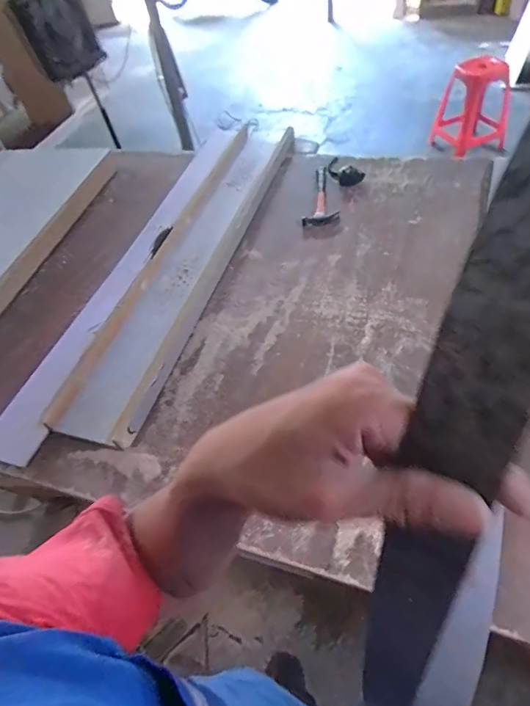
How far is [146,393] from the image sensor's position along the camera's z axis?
2.813 feet

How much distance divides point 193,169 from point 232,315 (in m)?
0.656

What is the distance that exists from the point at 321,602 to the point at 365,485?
128.2cm

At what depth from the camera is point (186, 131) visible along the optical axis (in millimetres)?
2468

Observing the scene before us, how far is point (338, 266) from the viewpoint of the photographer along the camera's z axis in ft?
3.393

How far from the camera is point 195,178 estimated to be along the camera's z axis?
4.476 ft

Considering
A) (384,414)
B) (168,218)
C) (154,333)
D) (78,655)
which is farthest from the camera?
(168,218)

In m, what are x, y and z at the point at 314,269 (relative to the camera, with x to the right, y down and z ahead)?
(0.122, -0.206, 1.051)

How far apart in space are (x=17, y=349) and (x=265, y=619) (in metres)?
1.038

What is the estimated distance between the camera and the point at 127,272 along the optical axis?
1.184 m

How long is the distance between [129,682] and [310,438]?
0.648 feet

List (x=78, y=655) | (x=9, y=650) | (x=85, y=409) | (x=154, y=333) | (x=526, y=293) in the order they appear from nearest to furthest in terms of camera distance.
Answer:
(x=526, y=293), (x=9, y=650), (x=78, y=655), (x=85, y=409), (x=154, y=333)

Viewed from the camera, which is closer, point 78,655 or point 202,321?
point 78,655

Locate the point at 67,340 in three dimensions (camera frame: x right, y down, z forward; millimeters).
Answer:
(-461, -28, 994)

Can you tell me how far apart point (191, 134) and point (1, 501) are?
206.3 cm

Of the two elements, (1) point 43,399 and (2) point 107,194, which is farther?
(2) point 107,194

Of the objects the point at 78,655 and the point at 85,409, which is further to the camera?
the point at 85,409

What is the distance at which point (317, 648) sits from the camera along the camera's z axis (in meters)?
1.211

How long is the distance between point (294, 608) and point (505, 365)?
1.356 metres

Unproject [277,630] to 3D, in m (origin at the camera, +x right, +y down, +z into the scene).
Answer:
(0.038, 0.819, 1.254)

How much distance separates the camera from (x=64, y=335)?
998mm

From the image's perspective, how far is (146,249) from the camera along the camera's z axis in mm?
1212

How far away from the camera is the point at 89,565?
11.83 inches
